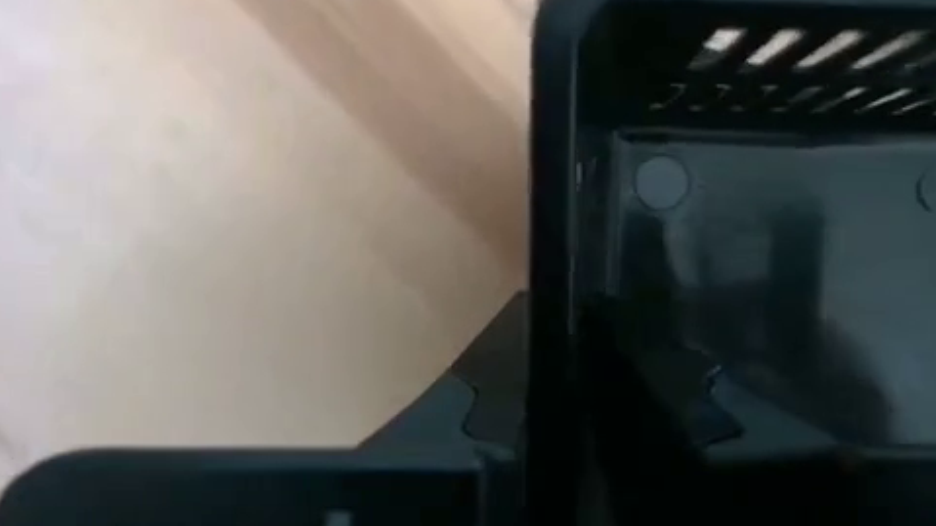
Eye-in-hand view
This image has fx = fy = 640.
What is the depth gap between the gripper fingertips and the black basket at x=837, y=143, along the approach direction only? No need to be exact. about 4 centimeters
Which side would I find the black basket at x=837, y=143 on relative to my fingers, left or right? right
